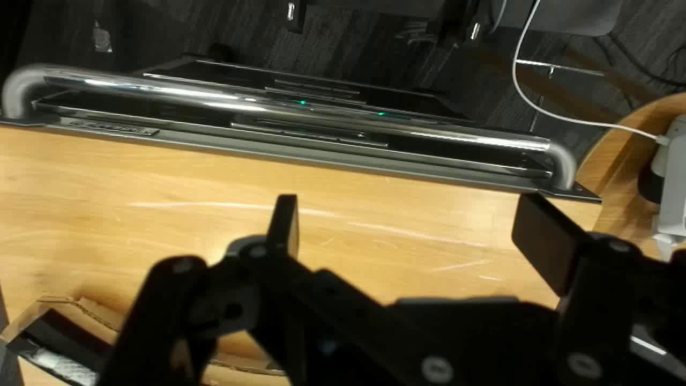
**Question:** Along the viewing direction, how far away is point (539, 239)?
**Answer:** 14.4 centimeters.

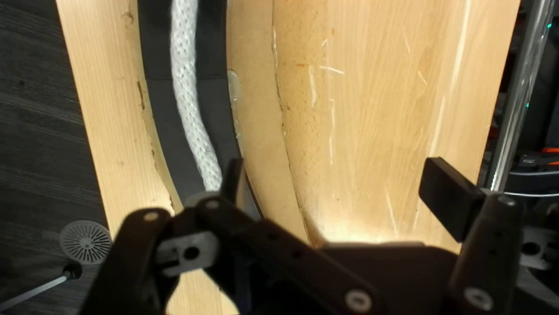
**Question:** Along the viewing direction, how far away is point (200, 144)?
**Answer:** 26.5 centimeters.

